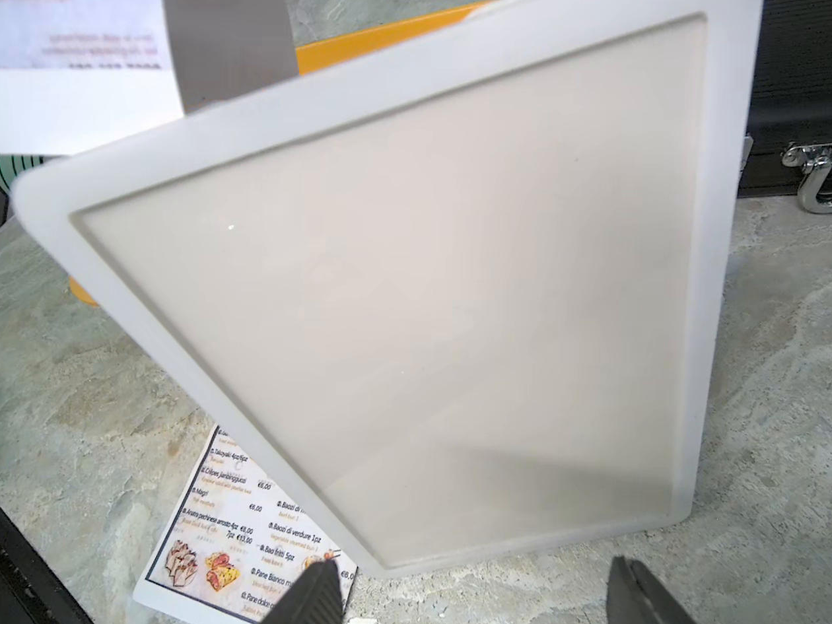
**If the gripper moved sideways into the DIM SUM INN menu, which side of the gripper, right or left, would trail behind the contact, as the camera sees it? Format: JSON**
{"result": "right"}

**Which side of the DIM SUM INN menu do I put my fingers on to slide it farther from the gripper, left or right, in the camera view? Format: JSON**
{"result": "right"}

